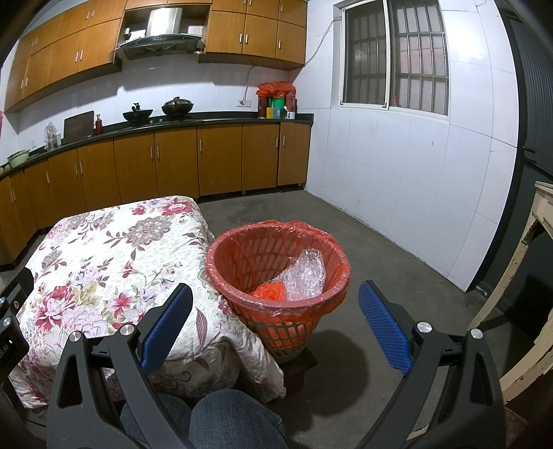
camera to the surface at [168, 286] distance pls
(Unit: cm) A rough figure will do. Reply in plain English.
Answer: Along the camera's viewing axis, the surface at [168, 286] is 31 cm out.
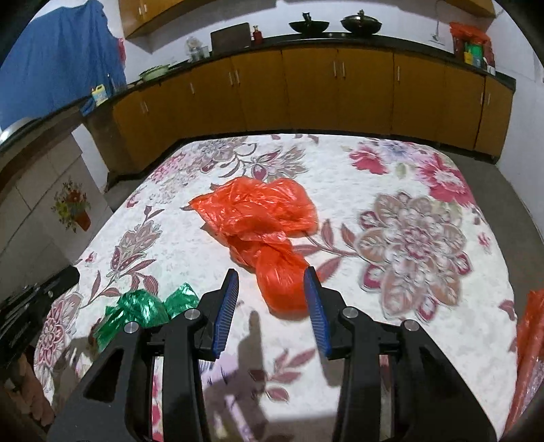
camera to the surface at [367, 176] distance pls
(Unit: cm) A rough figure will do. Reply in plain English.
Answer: Along the camera's viewing axis, the surface at [367, 176] is 24 cm out.
